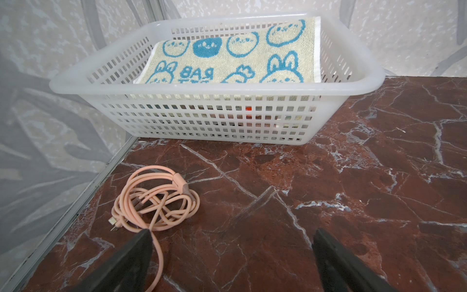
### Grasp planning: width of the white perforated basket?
About 31.9 centimeters

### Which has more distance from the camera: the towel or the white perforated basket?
The towel

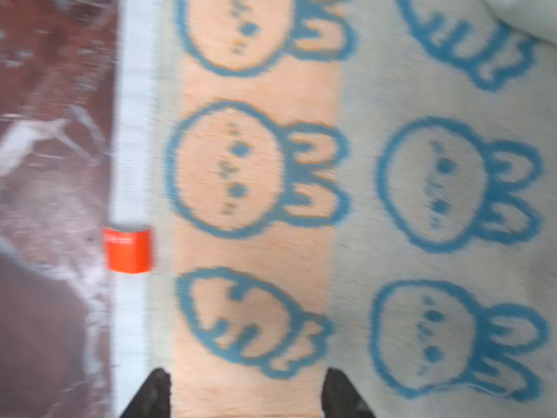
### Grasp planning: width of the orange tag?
About 1.7 centimeters

